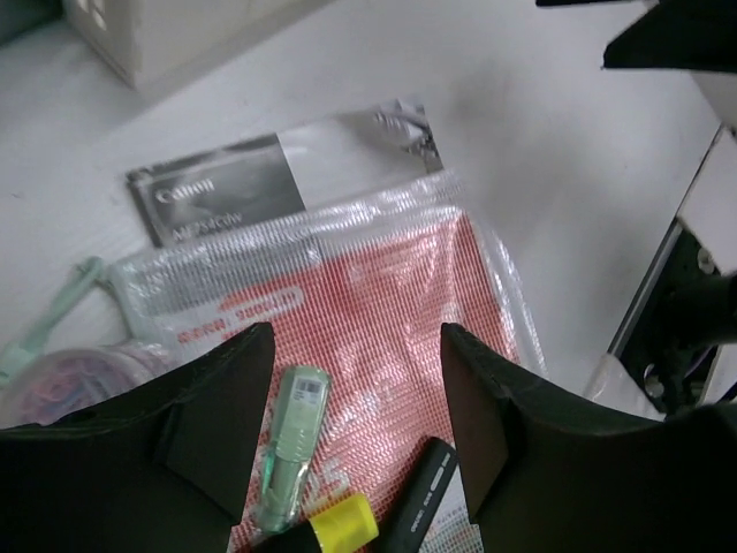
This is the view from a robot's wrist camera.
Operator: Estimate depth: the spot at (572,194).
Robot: Around 40.9 cm.
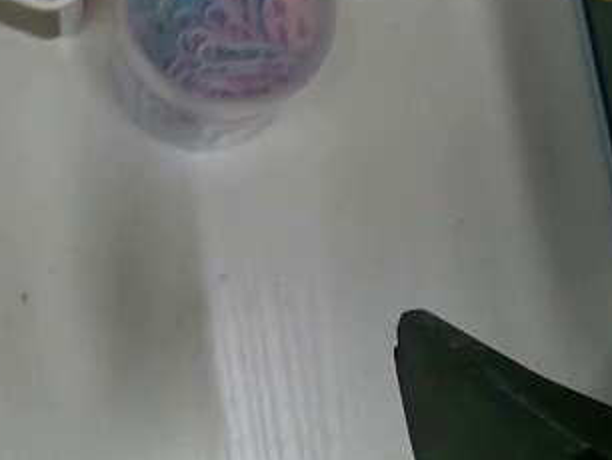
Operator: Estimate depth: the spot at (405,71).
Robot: Around 27.8 cm.
